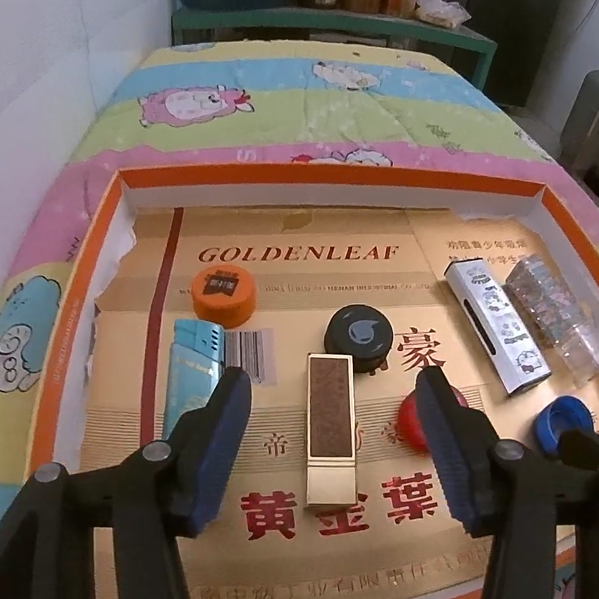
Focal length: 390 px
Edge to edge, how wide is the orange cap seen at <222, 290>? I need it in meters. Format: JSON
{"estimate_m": 0.029}
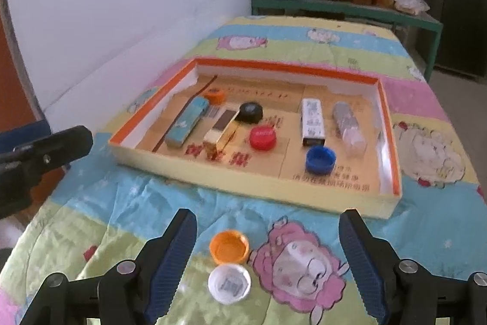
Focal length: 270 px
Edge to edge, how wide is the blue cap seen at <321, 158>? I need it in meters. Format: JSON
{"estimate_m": 0.030}
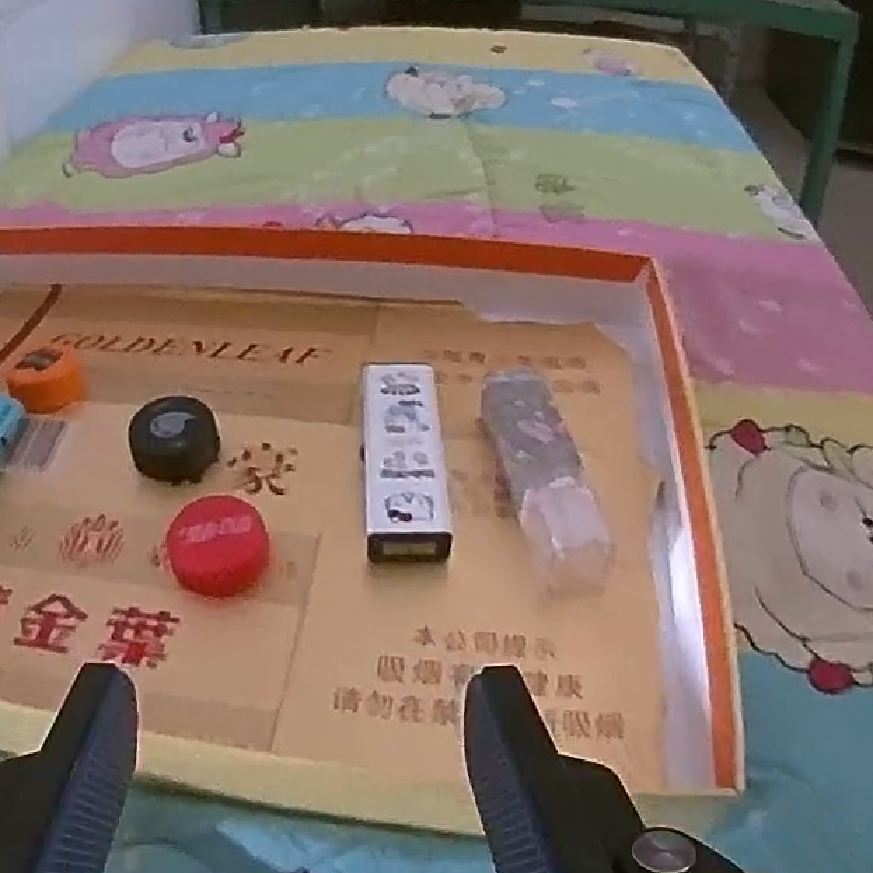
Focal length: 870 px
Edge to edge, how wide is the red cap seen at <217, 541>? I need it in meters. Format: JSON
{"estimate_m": 0.030}
